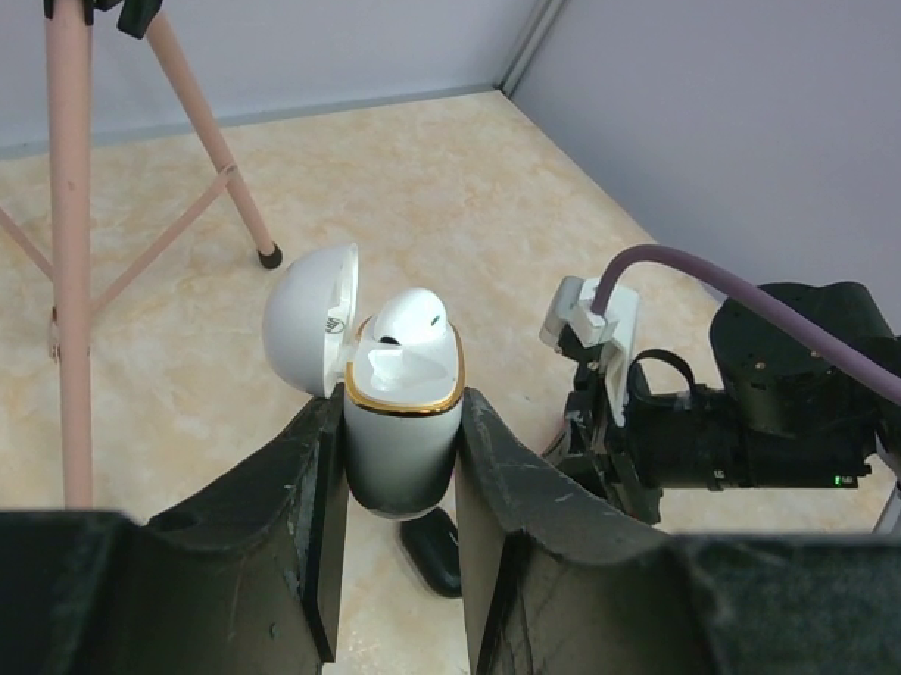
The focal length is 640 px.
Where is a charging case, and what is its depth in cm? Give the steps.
Position in the image: (404, 381)
Edge pixels: (305, 256), (448, 480)
Size in pixels = sqrt((448 - 305)^2 + (480 - 256)^2) = 266 px
Physical size: about 5.2 cm
Distance from the camera = focal length * physical size / size in pixels = 640 * 5.2 / 266 = 12.5 cm
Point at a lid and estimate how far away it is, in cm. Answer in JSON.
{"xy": [312, 300], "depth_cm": 11.9}
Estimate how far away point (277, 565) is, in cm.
6.1
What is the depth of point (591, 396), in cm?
37.2
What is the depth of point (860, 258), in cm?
73.3
